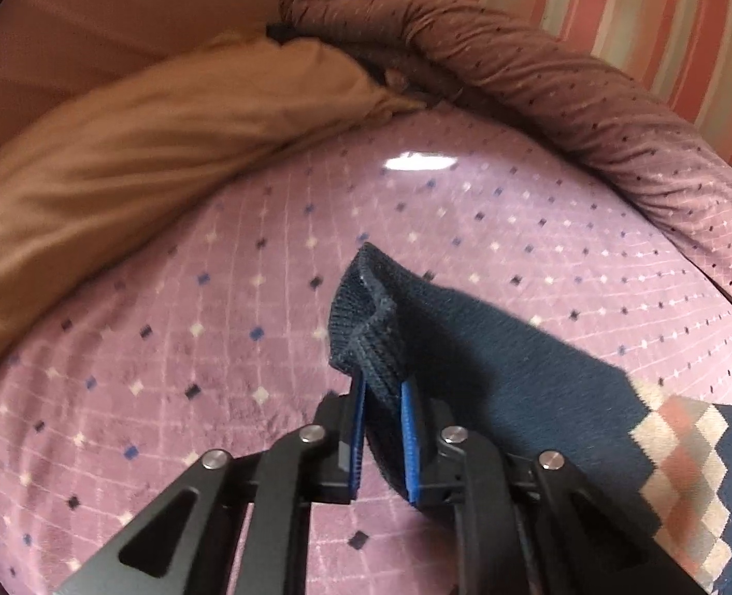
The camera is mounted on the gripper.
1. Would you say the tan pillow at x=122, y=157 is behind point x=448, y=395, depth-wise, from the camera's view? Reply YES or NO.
YES
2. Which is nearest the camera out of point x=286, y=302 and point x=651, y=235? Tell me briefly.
Point x=286, y=302.
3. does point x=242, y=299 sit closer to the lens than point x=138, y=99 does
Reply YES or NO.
YES
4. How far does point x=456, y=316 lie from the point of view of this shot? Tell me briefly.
It's about 0.174 metres away.
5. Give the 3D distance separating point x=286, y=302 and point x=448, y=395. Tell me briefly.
~0.106 metres
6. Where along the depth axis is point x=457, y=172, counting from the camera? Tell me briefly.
Around 0.308 metres.
